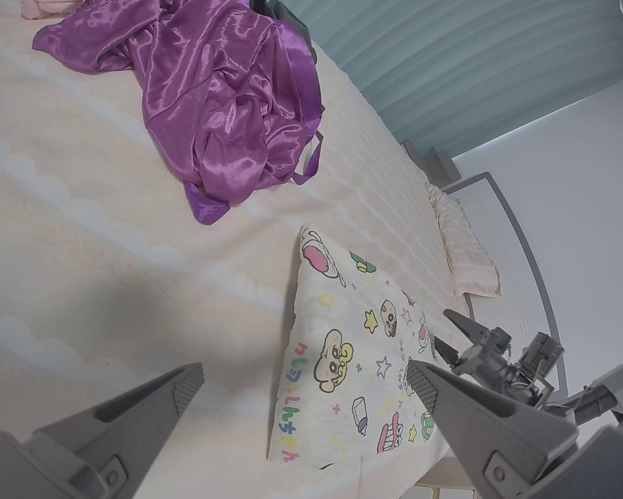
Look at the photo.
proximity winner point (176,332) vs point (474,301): Point (176,332)
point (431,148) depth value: 157.1 centimetres
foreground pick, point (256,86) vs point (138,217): Point (138,217)
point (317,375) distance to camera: 13.5 centimetres
